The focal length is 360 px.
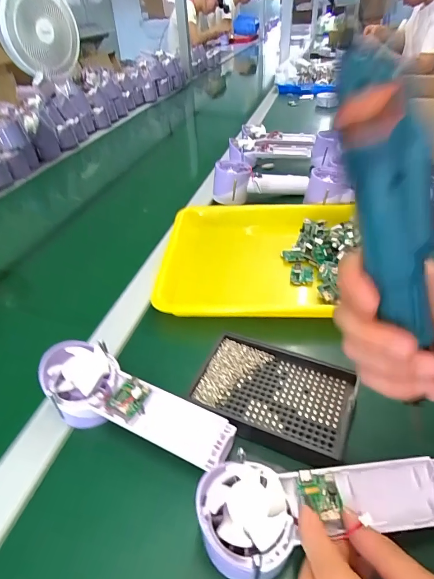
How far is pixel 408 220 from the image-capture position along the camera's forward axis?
0.614 ft

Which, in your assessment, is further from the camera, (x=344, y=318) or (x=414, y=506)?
(x=414, y=506)

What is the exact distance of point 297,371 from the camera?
13.44 inches

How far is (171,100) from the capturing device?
4.390ft

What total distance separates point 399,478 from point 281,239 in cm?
39.0

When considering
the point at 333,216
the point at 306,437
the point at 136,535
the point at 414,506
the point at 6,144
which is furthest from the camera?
the point at 6,144

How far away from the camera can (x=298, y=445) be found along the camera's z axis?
278 mm

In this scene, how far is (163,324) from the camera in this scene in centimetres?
41.4

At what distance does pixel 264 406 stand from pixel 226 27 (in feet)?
9.215

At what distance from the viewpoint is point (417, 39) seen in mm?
1801

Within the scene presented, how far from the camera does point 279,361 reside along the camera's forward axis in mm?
349

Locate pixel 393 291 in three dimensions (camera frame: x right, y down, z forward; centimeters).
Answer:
(10.0, 0.1, 20.1)

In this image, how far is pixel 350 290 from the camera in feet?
0.693

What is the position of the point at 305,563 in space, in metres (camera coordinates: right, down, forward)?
(0.049, 0.152, 0.197)

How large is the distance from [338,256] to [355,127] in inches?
11.95

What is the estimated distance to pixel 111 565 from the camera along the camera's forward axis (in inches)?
17.36

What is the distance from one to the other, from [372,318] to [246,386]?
0.160m

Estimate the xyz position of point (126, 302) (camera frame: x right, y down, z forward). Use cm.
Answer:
(-12.3, 1.7, 48.2)

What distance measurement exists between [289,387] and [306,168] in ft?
1.937

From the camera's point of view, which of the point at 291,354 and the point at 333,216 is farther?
the point at 333,216

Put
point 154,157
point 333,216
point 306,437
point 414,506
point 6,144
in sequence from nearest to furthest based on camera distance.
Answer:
1. point 414,506
2. point 306,437
3. point 333,216
4. point 6,144
5. point 154,157

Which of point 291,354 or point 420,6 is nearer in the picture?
point 291,354

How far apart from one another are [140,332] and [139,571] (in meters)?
0.309
